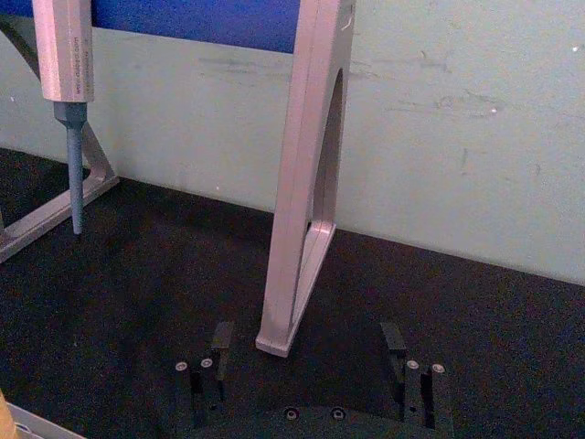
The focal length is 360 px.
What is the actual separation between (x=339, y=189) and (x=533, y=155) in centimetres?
17.6

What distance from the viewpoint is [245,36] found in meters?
0.204

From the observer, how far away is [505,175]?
327 mm

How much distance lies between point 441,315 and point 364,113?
0.637 ft

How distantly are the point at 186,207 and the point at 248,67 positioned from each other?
0.173m

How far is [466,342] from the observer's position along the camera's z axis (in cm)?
29.3

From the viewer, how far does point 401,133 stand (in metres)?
0.333

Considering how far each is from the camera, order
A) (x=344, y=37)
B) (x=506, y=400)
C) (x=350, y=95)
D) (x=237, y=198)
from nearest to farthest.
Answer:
(x=344, y=37) → (x=506, y=400) → (x=350, y=95) → (x=237, y=198)

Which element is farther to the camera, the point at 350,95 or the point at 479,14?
the point at 350,95

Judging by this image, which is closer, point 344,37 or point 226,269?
point 344,37

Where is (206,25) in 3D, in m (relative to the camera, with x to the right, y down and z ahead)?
(-0.049, -0.114, 0.209)

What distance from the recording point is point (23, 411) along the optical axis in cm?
22.9

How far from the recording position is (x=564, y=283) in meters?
0.355

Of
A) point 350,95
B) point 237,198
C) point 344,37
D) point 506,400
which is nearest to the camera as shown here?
point 344,37

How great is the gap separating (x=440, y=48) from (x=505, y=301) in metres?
0.233

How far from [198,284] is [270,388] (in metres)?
0.117

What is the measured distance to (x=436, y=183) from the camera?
1.147ft

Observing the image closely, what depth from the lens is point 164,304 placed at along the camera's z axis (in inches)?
12.13

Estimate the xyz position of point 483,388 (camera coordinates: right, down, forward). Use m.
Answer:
(0.142, 0.124, 0.262)

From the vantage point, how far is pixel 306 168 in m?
0.215

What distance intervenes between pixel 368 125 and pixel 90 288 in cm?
29.2

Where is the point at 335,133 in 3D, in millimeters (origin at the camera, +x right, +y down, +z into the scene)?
(36, -70, 292)

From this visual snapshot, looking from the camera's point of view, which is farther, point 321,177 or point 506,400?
point 321,177
